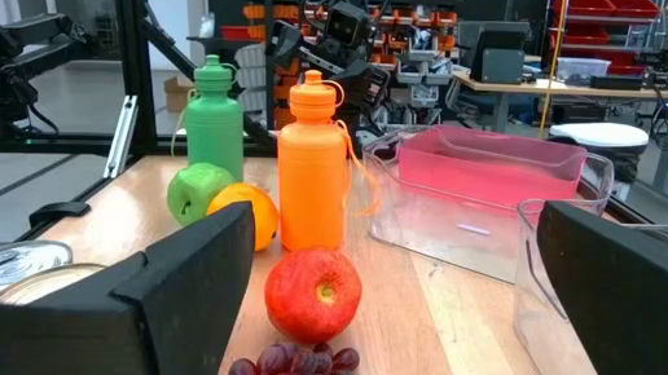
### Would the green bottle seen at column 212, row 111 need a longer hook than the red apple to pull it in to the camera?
Yes.

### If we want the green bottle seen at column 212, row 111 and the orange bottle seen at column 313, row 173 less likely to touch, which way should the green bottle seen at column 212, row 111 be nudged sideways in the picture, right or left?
Left.

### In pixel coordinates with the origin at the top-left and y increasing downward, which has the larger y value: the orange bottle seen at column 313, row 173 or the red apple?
The red apple.

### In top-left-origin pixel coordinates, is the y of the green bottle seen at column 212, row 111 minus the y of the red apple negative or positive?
Negative.

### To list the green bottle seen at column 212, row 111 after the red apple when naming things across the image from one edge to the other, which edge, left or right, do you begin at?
Right.

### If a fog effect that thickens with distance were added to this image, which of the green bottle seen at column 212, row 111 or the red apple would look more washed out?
The green bottle.

